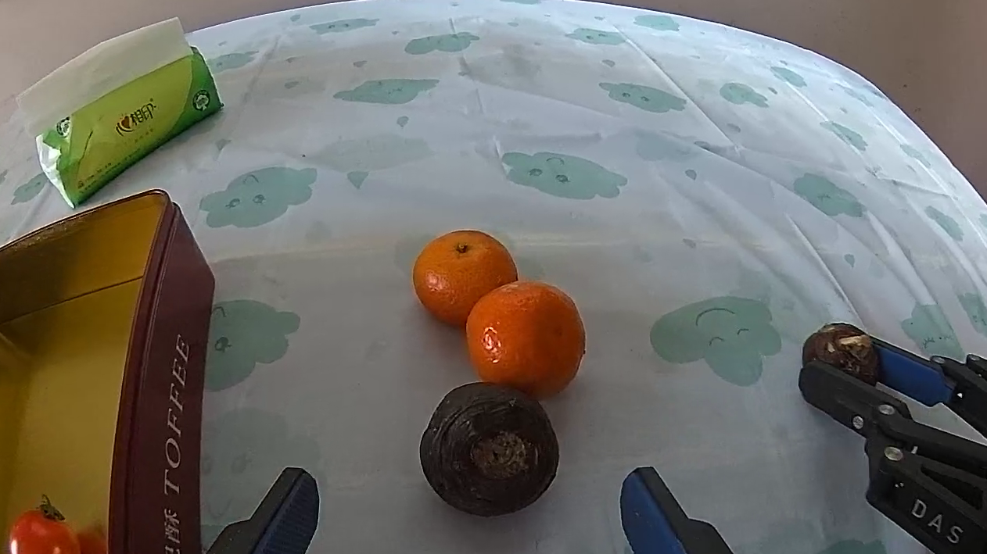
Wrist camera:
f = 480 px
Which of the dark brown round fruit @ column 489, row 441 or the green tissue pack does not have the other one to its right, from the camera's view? The dark brown round fruit
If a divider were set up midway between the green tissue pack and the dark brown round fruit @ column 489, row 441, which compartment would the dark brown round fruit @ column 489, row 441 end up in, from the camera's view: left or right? Right
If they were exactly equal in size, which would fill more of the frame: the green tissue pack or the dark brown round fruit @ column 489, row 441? The dark brown round fruit
